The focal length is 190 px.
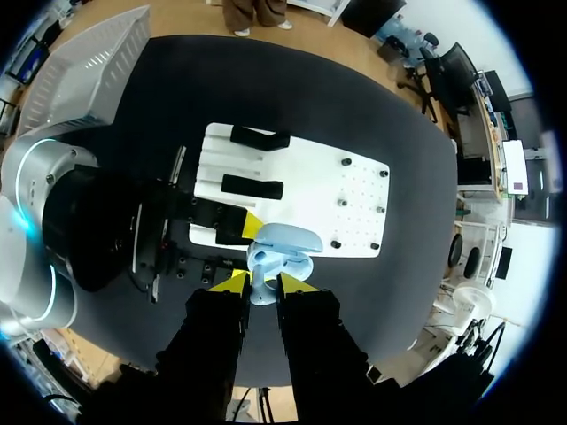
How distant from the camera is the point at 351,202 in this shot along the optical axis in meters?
0.263

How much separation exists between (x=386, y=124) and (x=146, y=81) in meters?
0.430

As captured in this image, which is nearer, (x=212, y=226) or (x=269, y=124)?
(x=212, y=226)

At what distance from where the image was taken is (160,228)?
4.60 inches

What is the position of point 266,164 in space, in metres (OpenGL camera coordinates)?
(-0.007, 0.055, -0.236)

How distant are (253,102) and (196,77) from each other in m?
0.102

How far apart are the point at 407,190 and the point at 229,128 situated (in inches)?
13.19

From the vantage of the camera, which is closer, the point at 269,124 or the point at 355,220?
the point at 269,124

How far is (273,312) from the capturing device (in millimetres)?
254

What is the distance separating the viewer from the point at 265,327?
25.3 cm

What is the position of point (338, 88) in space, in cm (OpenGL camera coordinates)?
(11.6, 20.5, -26.1)

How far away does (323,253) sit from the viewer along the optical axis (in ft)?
0.846

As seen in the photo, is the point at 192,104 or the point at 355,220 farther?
the point at 355,220

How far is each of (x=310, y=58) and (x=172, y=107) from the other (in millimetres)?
245

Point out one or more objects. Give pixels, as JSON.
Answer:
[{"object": "earbud", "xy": [261, 292]}]

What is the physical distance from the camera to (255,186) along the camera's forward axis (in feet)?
0.712

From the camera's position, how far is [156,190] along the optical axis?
115 mm

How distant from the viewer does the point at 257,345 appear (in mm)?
252
